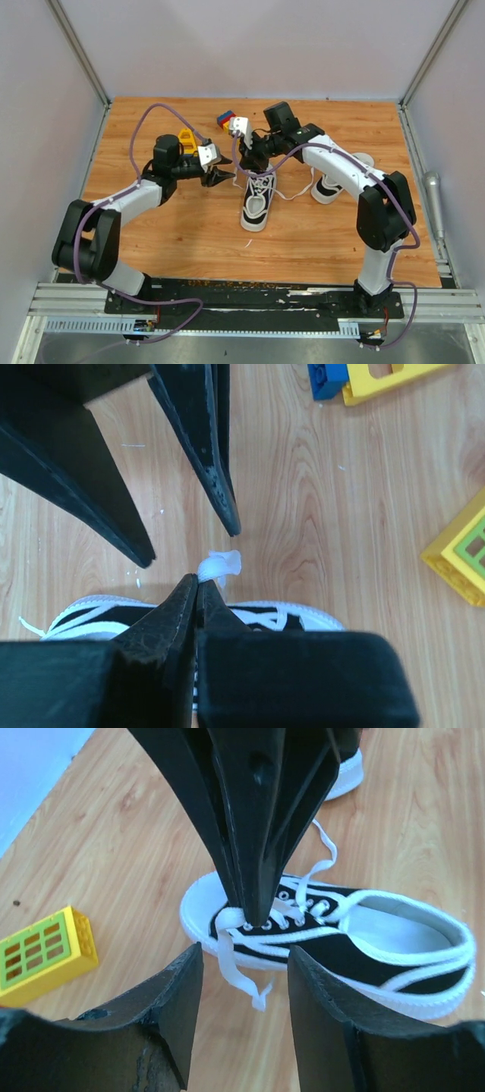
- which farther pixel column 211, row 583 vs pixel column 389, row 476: pixel column 389, row 476
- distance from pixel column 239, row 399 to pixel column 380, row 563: 20.5 cm
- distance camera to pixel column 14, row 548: 28.9 cm
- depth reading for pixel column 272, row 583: 30.4 cm
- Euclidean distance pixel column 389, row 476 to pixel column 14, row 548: 36.3 cm
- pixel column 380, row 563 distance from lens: 31.2 cm
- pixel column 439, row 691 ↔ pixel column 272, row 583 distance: 17.5 cm
